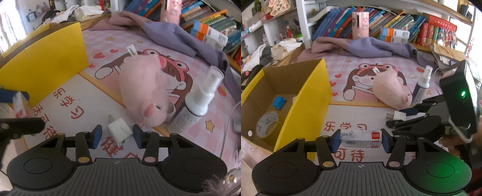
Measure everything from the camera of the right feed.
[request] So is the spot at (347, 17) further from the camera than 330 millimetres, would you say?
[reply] yes
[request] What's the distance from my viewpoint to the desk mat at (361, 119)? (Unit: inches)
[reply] about 10.3 inches
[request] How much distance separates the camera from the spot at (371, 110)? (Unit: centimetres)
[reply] about 27.8 centimetres
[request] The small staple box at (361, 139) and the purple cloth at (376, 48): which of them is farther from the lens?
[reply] the purple cloth
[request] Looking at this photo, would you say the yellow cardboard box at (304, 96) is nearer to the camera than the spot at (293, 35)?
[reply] yes
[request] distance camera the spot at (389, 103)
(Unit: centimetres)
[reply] about 26.3 centimetres
